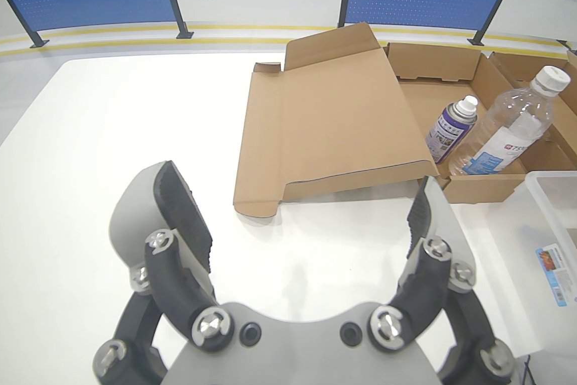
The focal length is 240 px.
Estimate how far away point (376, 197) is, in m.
0.346
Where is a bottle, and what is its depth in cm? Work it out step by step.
Position in the image: (518, 118)
Opposite edges: (490, 108), (532, 142)
Size in the image = √((532 - 490)² + (142 - 108)²) = 54 px
Actual size ≈ 6.4 cm
Depth = focal length · actual size / size in the image = 240 · 6.4 / 54 = 28.4 cm
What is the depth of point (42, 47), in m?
2.061
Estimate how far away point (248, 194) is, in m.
0.333
